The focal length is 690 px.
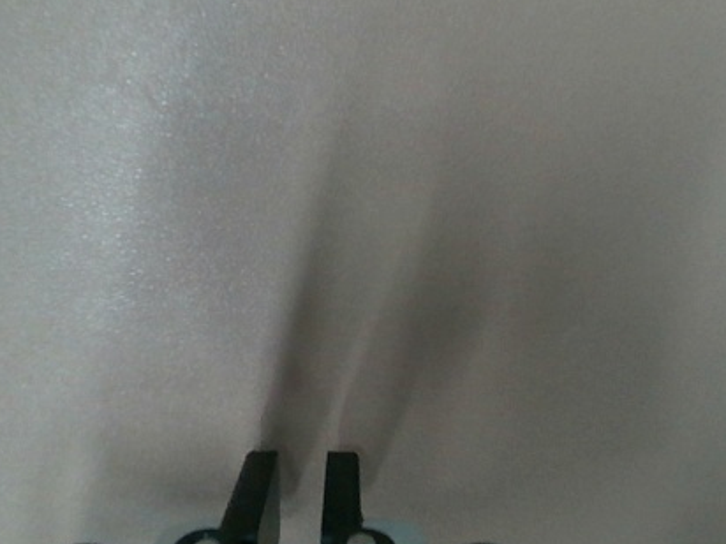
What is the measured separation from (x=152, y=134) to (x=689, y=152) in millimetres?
120

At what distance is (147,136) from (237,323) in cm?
4.5

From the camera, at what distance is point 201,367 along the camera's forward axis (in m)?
0.152

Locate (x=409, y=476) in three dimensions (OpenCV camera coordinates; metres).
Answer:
(0.011, 0.046, 0.159)

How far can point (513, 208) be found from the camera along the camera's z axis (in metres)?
0.153

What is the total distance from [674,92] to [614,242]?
3.6 centimetres

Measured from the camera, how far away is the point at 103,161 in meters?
0.145

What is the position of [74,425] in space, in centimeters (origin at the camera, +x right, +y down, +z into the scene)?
(-6.4, 3.4, 15.1)

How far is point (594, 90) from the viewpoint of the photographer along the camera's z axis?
0.152m

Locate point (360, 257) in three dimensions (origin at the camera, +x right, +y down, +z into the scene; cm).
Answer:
(-0.1, -0.3, 15.2)

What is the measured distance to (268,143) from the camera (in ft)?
0.483

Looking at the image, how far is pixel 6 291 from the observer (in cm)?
14.6

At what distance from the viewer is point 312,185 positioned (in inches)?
5.87

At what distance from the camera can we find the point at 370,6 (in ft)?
0.478

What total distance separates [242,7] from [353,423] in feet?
0.312

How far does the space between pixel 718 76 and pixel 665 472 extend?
9.2 centimetres

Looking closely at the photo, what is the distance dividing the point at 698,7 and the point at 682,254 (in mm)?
56

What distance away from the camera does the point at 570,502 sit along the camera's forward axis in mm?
162
